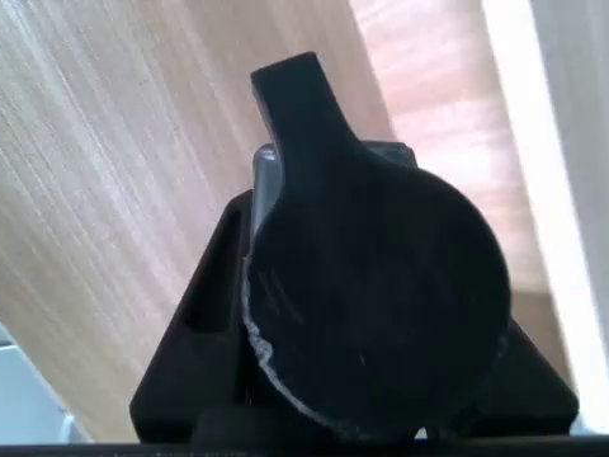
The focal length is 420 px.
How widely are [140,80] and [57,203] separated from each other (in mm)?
126

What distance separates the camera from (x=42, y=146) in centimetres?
31.0

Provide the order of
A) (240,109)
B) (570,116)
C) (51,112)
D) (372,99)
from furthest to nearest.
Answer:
1. (372,99)
2. (240,109)
3. (51,112)
4. (570,116)

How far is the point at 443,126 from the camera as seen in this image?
47.1 cm

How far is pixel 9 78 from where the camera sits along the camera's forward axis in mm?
295

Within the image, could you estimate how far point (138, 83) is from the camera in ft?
1.15

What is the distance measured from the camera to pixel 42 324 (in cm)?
31.3

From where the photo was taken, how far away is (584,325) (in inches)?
11.68

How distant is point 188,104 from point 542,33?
0.28 meters

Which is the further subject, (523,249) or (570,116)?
(523,249)

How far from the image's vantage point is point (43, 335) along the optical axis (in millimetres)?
313

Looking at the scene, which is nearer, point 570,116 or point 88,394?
point 570,116

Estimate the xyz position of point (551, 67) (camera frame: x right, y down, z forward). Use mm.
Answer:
(136, -89, 233)

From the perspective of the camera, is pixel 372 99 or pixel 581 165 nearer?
pixel 581 165

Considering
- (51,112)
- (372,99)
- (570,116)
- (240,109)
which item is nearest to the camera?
(570,116)

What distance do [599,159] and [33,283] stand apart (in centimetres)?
41.2

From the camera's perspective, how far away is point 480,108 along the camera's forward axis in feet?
1.39

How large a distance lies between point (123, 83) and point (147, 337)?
0.22 metres

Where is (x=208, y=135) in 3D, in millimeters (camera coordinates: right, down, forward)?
(-92, -90, 391)

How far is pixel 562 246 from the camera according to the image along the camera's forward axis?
27.5 centimetres

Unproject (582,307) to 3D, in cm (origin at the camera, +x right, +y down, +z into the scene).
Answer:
(18.9, 5.4, 28.9)

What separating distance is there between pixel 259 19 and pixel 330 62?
0.10 meters

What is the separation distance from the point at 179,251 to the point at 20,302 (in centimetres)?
13.0
